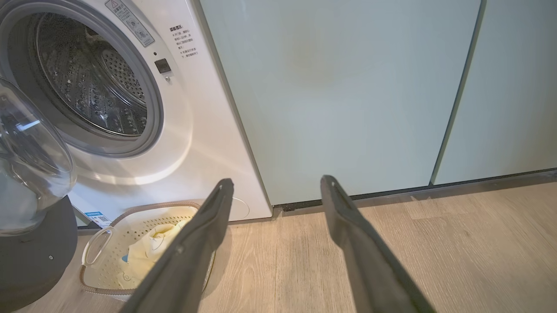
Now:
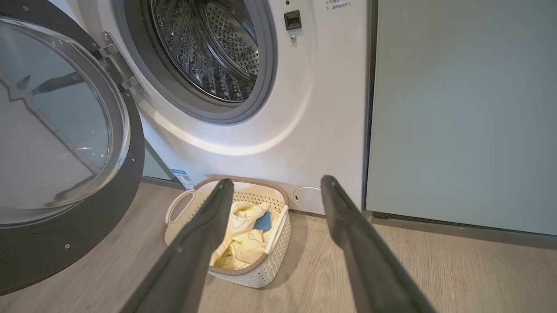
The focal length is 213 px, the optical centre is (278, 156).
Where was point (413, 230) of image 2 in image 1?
[314, 213]
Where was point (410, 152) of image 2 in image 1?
[280, 151]
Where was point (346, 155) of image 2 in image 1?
[237, 162]
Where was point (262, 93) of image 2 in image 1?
[155, 124]
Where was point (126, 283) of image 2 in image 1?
out of view
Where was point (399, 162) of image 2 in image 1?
[276, 160]
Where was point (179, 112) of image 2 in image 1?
[82, 153]
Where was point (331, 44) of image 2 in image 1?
[194, 81]
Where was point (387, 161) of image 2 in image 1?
[268, 161]
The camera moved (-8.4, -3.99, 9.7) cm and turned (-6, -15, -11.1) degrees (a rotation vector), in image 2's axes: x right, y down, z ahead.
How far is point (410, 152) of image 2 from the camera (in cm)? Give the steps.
Match in image 1: (280, 151)
Lens distortion: small
With the camera's turn undone = (280, 151) rotated by (6, 15, 11.1) degrees = (340, 134)
Disparity in x = 340 - 410 = -70 px
Pixels from centre = 340 - 278 = 62 px
Depth = (focal length * move right - pixels from centre * move ahead) / disparity = (213 * (-8.4) - 62 * 9.7) / (-70) = (-1789.2 - 601.4) / (-70) = -2390.6 / (-70) = 34.2 cm
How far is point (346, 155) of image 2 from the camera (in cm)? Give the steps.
Match in image 1: (237, 162)
Lens distortion: small
With the camera's turn undone = (237, 162) rotated by (6, 15, 11.1) degrees = (295, 137)
Disparity in x = 295 - 346 = -51 px
Pixels from centre = 295 - 278 = 17 px
Depth = (focal length * move right - pixels from centre * move ahead) / disparity = (213 * (-8.4) - 17 * 9.7) / (-51) = (-1789.2 - 164.9) / (-51) = -1954.1 / (-51) = 38.3 cm
